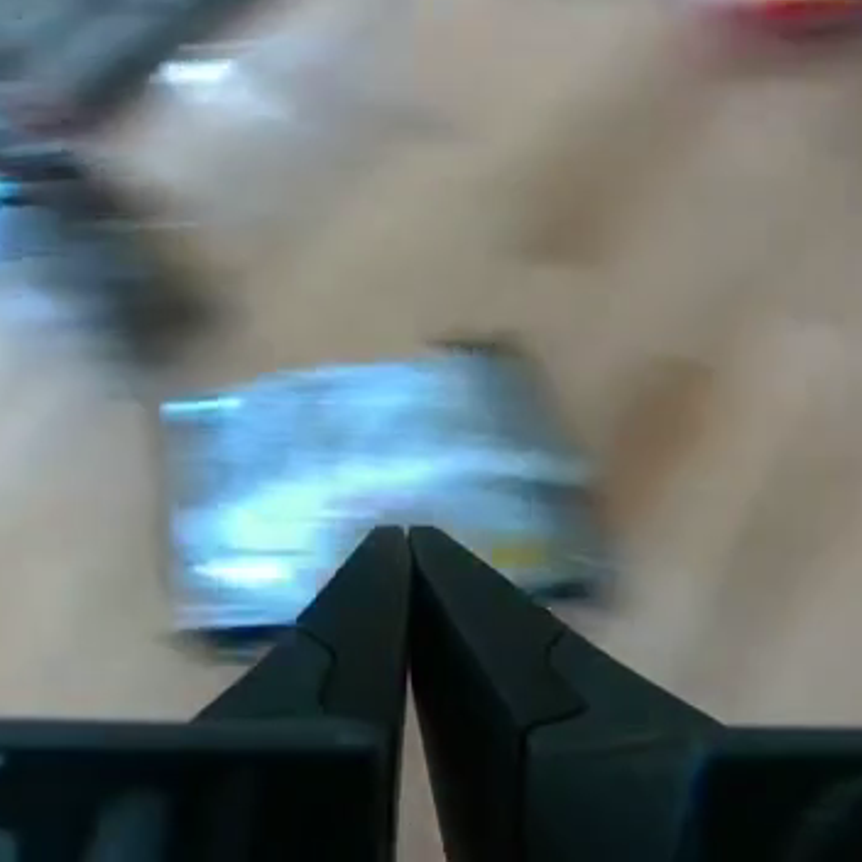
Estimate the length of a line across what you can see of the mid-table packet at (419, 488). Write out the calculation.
True span: about 16.5 cm
Edges: (172, 523), (584, 465)
Apparent span = sqrt((584 - 172)^2 + (523 - 465)^2) = 416 px
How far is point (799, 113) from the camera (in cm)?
41.7
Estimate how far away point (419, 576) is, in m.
0.09
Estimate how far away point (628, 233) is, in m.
0.38
